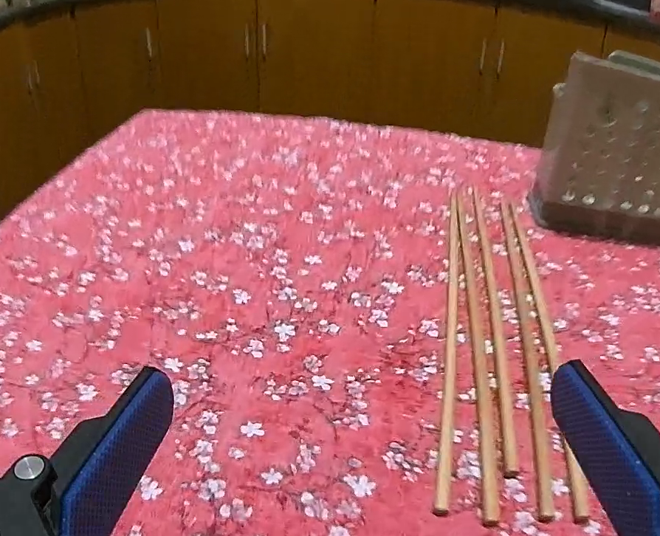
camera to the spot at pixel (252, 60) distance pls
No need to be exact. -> 1387mm
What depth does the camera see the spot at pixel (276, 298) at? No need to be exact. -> 273mm
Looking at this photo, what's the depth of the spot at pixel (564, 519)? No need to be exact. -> 160mm
